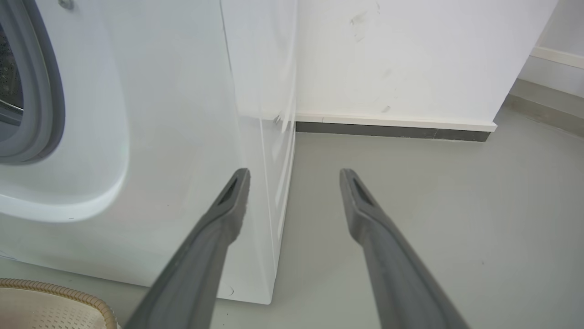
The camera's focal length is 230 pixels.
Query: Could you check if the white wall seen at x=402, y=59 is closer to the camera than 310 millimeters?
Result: No.
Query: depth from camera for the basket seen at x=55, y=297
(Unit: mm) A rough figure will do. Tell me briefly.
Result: I'd estimate 297 millimeters.
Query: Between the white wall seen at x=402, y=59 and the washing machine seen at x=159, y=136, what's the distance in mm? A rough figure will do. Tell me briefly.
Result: The distance is about 709 millimeters.
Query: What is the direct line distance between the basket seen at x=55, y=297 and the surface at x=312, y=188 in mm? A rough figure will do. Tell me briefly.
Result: They're about 542 millimeters apart.
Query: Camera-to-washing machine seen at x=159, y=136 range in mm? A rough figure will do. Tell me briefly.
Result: Approximately 163 millimeters.
